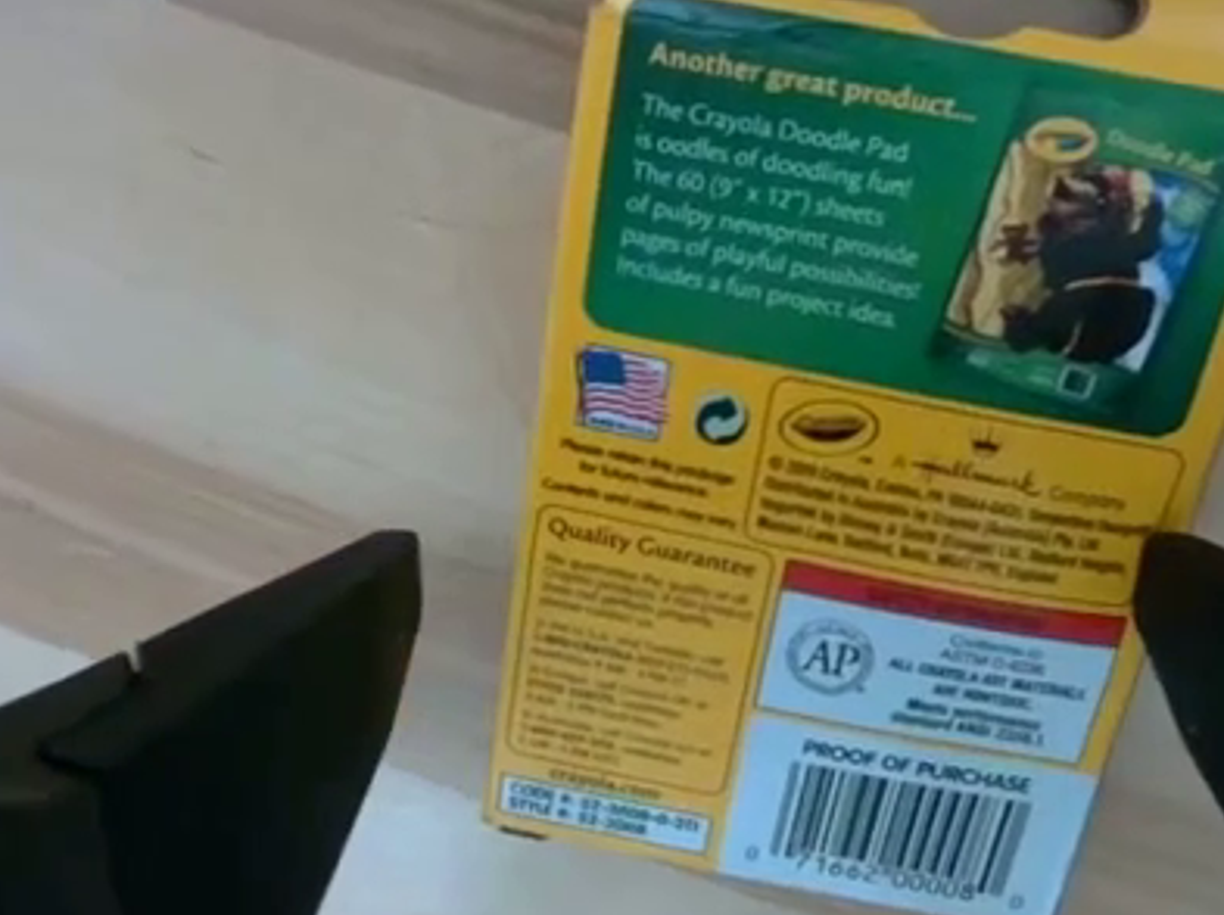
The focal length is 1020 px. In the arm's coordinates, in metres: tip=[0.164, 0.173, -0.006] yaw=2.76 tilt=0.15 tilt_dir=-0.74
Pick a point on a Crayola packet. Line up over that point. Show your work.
Crayola packet: pixel (926, 238)
Going straight down, the gripper lands at: (789, 562)
Gap right in the picture ≈ 0.013 m
Gap up in the picture ≈ 0.035 m
Picture right, in the arm's axes = (cos(yaw), sin(yaw)) = (cos(2.76), sin(2.76)) = (-0.928, 0.372)
Picture up, in the arm's axes = (-sin(yaw), cos(yaw)) = (-0.372, -0.928)
Move = gap right × picture right + gap up × picture up = 0.013 × (-0.928, 0.372) + 0.035 × (-0.372, -0.928) = (-0.025, -0.028) m
Target = tip + move = (0.164, 0.173) + (-0.025, -0.028) = (0.139, 0.145) m
Distance to move = √((-0.025)² + (-0.028)²) = 0.038 m
Lined up before the move (within 0.02 m)? 0.038 ≥ 0.02, so no
